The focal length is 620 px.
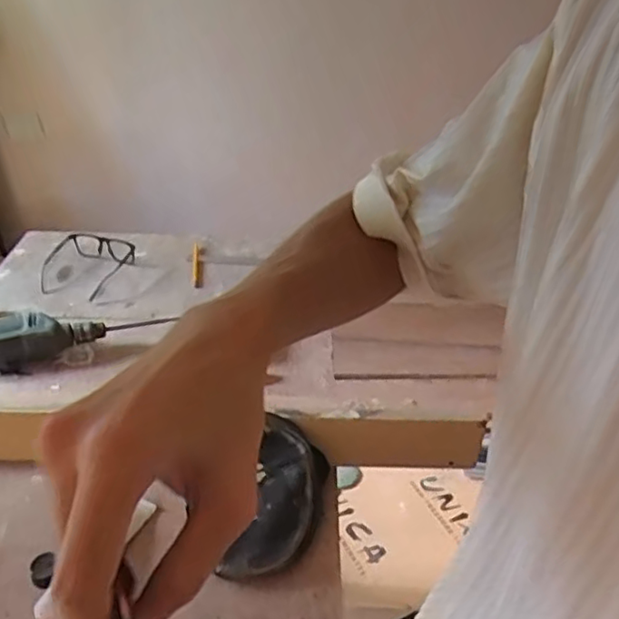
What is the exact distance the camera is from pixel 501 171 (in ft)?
1.060

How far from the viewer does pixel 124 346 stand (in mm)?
929

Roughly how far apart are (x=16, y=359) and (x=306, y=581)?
0.516 meters

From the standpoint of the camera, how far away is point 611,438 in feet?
0.853

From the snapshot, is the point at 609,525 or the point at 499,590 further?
the point at 499,590

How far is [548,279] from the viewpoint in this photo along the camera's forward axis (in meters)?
0.290

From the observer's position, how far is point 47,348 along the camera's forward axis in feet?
2.909

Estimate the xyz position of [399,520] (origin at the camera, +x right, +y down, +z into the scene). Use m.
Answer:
(0.223, 0.521, 1.532)

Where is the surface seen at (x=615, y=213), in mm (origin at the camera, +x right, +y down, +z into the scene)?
(128, -40, 259)

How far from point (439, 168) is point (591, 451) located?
17.5 cm

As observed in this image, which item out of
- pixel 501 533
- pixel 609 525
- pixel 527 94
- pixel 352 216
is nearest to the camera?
pixel 609 525

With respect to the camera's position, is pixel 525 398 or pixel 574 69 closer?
pixel 574 69

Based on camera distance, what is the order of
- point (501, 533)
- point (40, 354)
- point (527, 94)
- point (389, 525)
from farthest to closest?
point (389, 525)
point (40, 354)
point (501, 533)
point (527, 94)

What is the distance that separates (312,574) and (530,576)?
1.203 ft

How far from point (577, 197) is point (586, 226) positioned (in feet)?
0.044

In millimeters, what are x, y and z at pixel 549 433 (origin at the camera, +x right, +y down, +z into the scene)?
(115, 59, 298)

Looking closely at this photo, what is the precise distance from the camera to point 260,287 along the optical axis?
314mm

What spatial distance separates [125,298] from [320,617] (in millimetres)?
629

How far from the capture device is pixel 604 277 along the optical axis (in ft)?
0.872

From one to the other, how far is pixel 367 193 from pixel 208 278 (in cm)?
70.1

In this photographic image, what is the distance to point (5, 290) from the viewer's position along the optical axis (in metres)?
1.027

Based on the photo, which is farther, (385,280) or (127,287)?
(127,287)

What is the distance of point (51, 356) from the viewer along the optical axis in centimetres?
88.5
